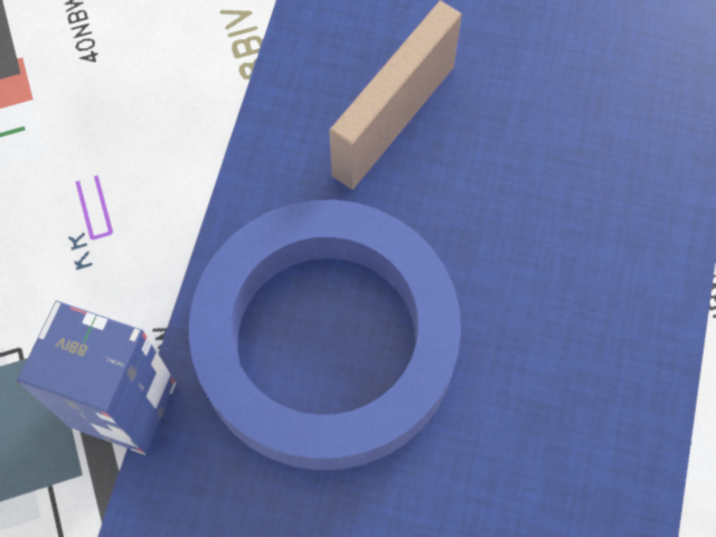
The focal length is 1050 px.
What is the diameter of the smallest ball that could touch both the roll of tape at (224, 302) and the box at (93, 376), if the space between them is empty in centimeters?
1.1
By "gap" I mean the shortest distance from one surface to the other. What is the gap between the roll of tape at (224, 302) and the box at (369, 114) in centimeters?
1.7
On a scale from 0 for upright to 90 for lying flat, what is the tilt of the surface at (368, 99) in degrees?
90
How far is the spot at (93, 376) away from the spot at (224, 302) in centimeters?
7.7
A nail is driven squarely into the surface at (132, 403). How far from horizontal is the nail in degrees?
0
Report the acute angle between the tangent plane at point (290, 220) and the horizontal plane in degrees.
0
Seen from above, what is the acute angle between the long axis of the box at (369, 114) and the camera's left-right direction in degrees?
53
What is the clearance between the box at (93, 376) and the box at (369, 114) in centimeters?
11.6
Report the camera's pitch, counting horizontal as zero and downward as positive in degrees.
68
